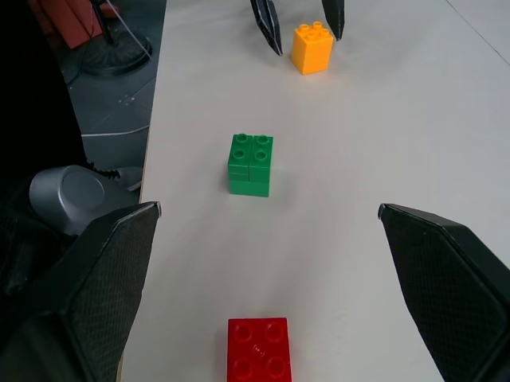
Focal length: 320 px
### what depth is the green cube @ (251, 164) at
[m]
approx. 0.22 m

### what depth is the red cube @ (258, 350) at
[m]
approx. 0.16 m

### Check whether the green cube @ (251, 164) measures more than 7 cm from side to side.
no

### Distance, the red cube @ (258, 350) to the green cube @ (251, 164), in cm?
approx. 12 cm

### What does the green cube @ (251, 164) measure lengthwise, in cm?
approx. 5 cm

